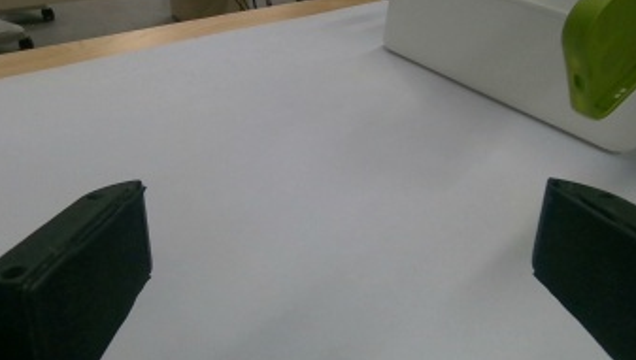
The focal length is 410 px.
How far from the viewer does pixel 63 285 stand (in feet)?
0.202

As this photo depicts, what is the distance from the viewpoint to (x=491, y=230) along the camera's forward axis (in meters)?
0.263

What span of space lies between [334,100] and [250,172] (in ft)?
0.416

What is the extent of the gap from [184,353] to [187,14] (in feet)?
6.750

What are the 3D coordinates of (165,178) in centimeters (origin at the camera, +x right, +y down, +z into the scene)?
(-9.9, -0.1, 25.9)

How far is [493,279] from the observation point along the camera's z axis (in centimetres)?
23.3

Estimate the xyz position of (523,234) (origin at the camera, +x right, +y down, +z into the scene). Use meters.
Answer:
(0.129, 0.034, 0.264)

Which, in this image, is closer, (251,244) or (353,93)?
(251,244)

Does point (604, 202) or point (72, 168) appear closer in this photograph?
point (604, 202)

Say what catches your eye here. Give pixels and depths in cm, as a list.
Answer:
- white bin [502, 34]: 36.8 cm
- green phone case [631, 31]: 20.9 cm

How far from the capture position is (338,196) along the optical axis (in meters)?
0.268

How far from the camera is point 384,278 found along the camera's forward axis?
22.3cm

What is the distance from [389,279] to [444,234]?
0.054 meters

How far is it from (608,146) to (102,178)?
0.392m

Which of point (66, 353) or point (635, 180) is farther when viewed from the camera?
point (635, 180)

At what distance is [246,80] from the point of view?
372 mm

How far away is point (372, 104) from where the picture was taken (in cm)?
36.8

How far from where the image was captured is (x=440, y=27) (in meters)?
0.404
